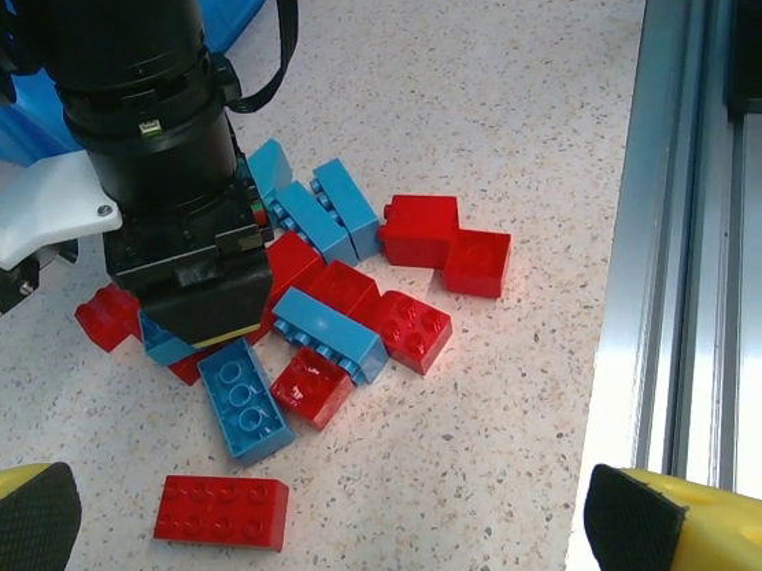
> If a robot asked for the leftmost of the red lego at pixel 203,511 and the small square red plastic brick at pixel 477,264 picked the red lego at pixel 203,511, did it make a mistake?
No.
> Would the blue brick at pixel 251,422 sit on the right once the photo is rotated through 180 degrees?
Yes.
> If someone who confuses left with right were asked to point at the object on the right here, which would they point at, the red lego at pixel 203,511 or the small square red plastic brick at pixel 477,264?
The red lego.
